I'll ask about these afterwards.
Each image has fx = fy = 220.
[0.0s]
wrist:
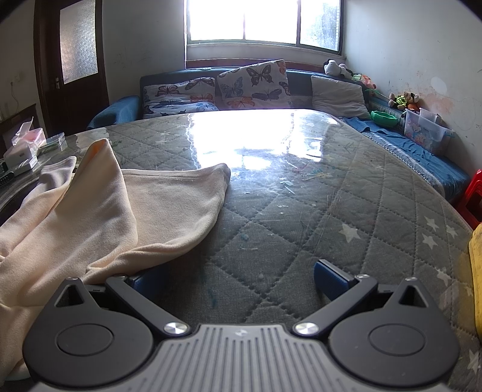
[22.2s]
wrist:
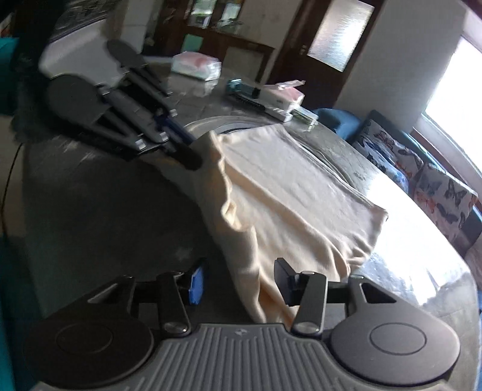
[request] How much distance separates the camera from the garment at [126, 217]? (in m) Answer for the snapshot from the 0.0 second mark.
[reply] 0.17
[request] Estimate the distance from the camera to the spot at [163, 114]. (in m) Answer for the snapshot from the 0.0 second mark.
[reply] 1.49
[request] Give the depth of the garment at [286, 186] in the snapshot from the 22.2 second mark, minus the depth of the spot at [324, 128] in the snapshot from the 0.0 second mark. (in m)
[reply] -0.13
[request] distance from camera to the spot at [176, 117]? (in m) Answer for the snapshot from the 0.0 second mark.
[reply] 0.49
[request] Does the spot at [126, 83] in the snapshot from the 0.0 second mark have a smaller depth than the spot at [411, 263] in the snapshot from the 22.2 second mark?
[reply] Nope
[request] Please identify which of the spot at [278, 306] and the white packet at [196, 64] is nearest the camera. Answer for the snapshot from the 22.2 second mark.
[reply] spot at [278, 306]
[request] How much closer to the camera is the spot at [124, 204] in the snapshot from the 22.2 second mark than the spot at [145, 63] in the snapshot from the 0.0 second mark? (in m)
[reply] 1.39
